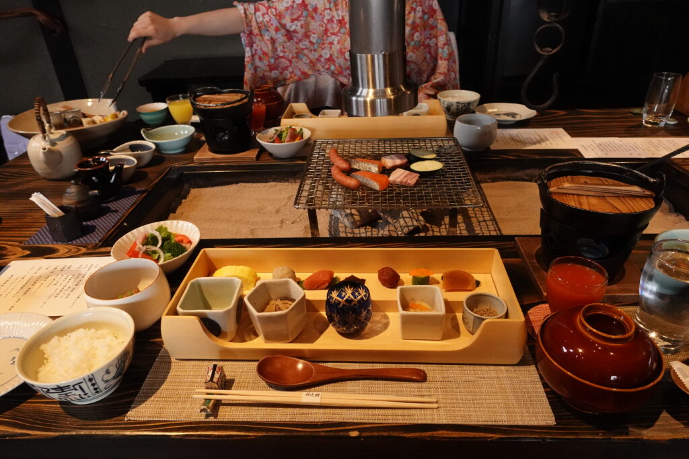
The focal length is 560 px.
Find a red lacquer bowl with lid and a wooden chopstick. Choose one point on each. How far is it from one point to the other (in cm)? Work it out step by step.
Red lacquer bowl with lid: at (598, 357), depth: about 49.6 cm
Wooden chopstick: at (317, 399), depth: about 53.8 cm
Difference in the image plane: about 25.5 cm
Depth difference = 53.8 - 49.6 = 4.2 cm
Straight-line distance = sqrt(difference in the image plane^2 + depth difference^2) = sqrt(25.5^2 + 4.2^2) = 25.8 cm
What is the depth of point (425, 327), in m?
0.590
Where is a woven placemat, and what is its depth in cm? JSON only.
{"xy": [442, 386], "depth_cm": 55.7}
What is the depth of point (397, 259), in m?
0.706
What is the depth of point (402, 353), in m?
0.576
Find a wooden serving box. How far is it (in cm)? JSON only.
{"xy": [383, 309], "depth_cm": 65.5}
